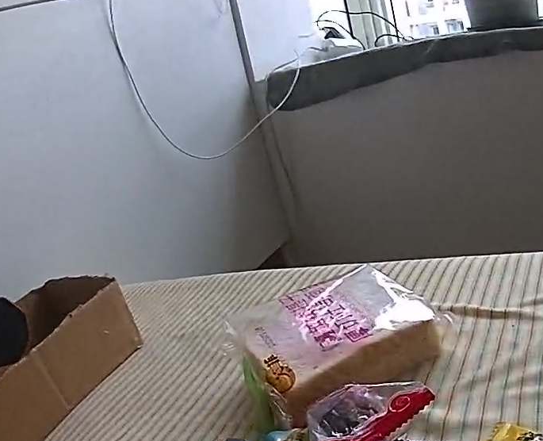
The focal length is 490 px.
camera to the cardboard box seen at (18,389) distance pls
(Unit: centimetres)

31.1 centimetres

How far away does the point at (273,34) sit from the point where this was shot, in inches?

37.9 inches

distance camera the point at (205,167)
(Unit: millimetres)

792 millimetres

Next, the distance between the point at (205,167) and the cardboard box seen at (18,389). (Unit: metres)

0.526 metres

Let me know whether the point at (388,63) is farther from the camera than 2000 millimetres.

no

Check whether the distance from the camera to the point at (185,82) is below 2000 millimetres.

yes

